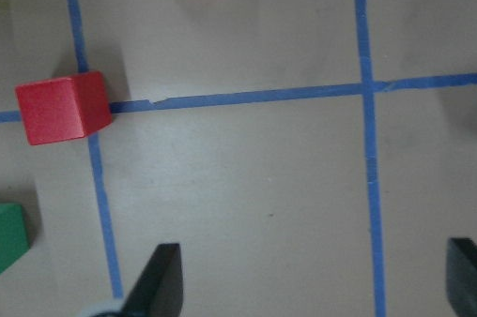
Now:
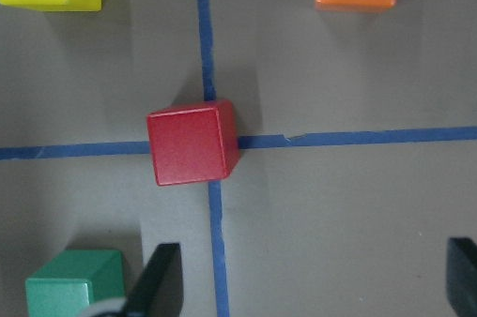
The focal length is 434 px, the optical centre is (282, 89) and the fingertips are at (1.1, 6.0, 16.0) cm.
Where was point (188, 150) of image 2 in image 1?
[52, 115]
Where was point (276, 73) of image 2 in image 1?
[138, 47]
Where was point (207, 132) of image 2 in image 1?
[65, 99]
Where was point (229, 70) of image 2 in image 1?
[98, 46]
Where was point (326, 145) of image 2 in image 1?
[185, 108]
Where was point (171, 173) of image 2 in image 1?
[40, 134]
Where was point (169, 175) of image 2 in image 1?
[38, 137]
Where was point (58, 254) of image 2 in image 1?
out of view
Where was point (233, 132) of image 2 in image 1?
[104, 99]
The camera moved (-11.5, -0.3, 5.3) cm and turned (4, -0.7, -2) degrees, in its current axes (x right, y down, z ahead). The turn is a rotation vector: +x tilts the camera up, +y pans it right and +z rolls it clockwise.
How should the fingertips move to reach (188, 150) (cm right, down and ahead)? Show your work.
Match in image 1: (52, 115)
Lens distortion: small
Without the rotation = (52, 115) rotated by (-4, 0.7, 2) degrees = (56, 137)
Disparity in x = 56 - 188 = -132 px
Pixels from centre = 56 - 282 = -226 px
Depth = (focal length * move right - pixels from centre * move ahead) / disparity = (434 * (-11.5) - (-226) * 5.3) / (-132) = (-4991 - (-1197.8)) / (-132) = -3793.2 / (-132) = 28.7 cm
Right of the camera = (x - centre x) * depth / focal length = (188 - 282) * 28.7 / 434 = -6.2 cm
Down from the camera = (y - centre y) * depth / focal length = (150 - 89) * 28.7 / 434 = 4.0 cm
From the fingertips = (right, down, depth) - fingertips = (-6.2, 4.0, 28.7) - (1.1, 6.0, 16.0) = (-7.3, -2.0, 12.7) cm
Between the fingers? no
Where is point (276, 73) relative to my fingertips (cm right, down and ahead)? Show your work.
Match in image 1: (138, 47)
Lens distortion: small
Without the rotation = (138, 47) rotated by (-4, 0.7, 2) degrees = (146, 73)
Disparity in x = 146 - 276 = -130 px
Pixels from centre = 146 - 282 = -136 px
Depth = (focal length * move right - pixels from centre * move ahead) / disparity = (434 * (-11.5) - (-136) * 5.3) / (-130) = (-4991 - (-720.8)) / (-130) = -4270.2 / (-130) = 32.8 cm
Right of the camera = (x - centre x) * depth / focal length = (276 - 282) * 32.8 / 434 = -0.5 cm
Down from the camera = (y - centre y) * depth / focal length = (73 - 89) * 32.8 / 434 = -1.2 cm
From the fingertips = (right, down, depth) - fingertips = (-0.5, -1.2, 32.8) - (1.1, 6.0, 16.0) = (-1.6, -7.2, 16.8) cm
Between the fingers? no
